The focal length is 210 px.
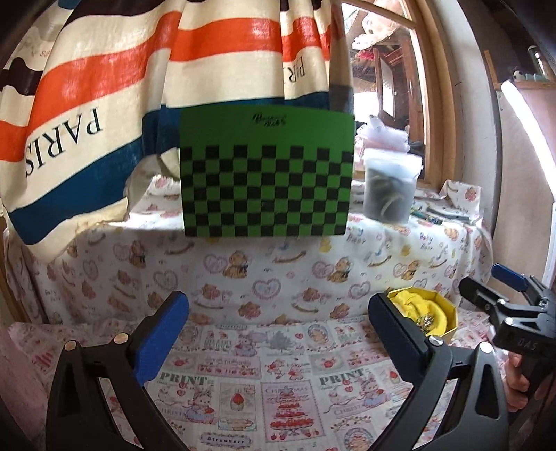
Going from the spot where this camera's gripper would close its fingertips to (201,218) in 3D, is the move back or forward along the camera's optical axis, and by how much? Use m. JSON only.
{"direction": "forward", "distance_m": 0.075}

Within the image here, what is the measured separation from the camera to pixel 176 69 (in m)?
0.22

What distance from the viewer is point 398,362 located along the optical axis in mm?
64

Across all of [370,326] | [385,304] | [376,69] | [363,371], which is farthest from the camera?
[376,69]

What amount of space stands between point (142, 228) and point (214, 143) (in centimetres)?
14.1

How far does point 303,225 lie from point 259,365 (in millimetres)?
168

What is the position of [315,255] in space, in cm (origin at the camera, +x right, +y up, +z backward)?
(4.7, -2.9, -25.6)

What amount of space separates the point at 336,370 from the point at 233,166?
0.816ft

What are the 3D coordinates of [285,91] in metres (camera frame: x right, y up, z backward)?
(0.015, 0.240, -0.310)

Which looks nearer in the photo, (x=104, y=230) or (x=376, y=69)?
(x=104, y=230)

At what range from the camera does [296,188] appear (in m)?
0.20

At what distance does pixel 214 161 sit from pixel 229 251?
0.10 m

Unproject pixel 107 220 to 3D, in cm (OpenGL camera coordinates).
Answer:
(-24.0, 1.6, -23.5)

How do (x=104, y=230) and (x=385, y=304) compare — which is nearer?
(x=385, y=304)

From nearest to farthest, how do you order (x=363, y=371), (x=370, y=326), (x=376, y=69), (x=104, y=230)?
(x=363, y=371) < (x=104, y=230) < (x=370, y=326) < (x=376, y=69)

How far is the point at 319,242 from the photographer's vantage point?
0.25 meters

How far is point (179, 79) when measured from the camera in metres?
0.23

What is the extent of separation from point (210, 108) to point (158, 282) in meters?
0.22

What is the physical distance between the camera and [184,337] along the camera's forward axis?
240mm

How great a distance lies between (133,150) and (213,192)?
0.14m

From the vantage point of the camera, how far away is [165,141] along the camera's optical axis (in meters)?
0.21

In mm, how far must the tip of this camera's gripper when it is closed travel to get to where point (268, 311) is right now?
168

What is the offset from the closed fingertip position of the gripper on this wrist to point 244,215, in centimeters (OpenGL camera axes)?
(-3.1, 5.0, -7.9)

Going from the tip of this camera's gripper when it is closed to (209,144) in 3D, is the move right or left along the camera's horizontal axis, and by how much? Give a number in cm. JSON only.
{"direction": "left", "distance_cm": 6.2}

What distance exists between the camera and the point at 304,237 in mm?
247

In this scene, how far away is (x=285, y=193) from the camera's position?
20.6 cm

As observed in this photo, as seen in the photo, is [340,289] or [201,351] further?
[340,289]
